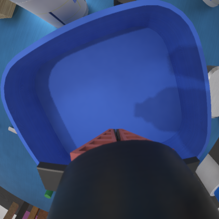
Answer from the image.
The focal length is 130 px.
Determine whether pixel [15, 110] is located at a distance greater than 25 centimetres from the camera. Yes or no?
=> No
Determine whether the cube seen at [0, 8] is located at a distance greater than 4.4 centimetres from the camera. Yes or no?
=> Yes
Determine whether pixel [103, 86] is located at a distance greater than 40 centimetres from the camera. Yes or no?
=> No
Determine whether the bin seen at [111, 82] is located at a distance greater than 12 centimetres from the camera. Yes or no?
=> Yes
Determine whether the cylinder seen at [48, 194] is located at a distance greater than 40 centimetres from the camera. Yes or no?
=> No
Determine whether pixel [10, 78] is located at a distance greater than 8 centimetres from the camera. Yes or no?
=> Yes
